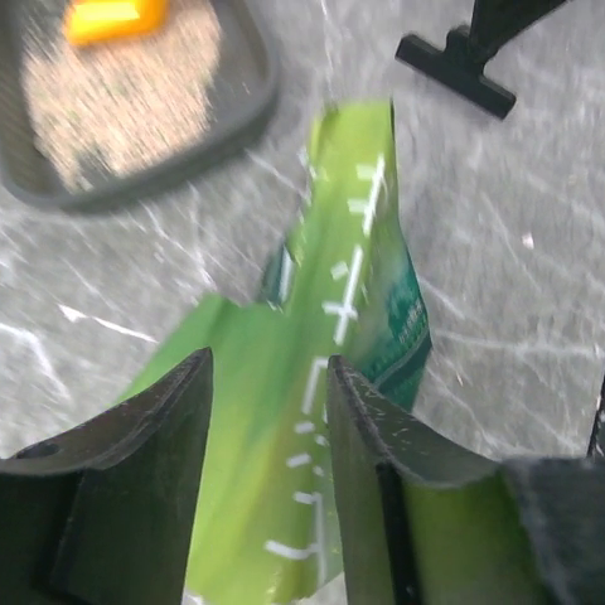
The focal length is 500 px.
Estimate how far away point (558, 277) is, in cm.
37.4
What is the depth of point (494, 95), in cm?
37.2
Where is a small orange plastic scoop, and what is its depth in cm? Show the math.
Pixel: (93, 22)
Edge pixels: (64, 22), (161, 22)
Span in the image = 161 - 64 = 97 px
True span ≈ 10.0 cm
Distance = focal length * true span / span in the image = 500 * 10.0 / 97 = 51.5 cm
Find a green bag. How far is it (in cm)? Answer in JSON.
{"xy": [339, 293], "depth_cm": 20.1}
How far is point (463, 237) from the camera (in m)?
0.40
